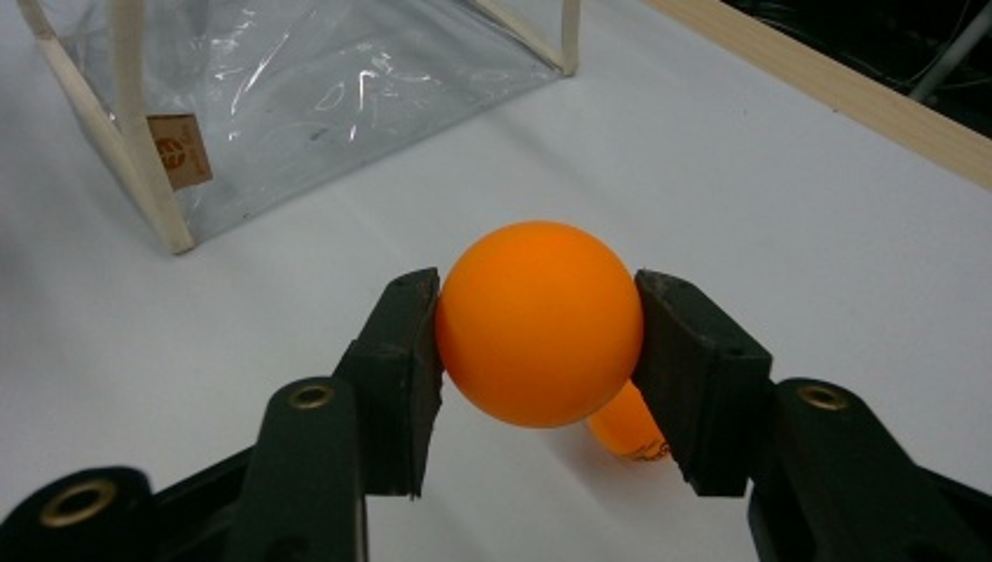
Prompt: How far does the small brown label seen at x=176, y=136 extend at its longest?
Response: 2.9 centimetres

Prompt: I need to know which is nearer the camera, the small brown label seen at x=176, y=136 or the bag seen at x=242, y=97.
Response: the small brown label

